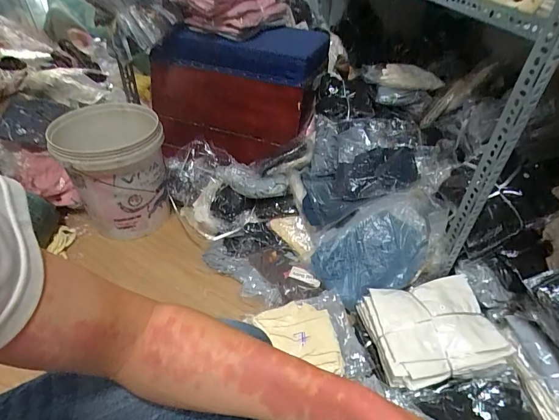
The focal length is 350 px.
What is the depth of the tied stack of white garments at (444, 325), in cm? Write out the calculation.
Edge pixels: (386, 380), (504, 336)
Physical size ≈ 29.5 cm
Size in the image = √((504 − 386)² + (380 − 336)²) = 126 px
Depth = focal length × physical size ÷ size in the image = 350 × 29.5 ÷ 126 = 81.9 cm
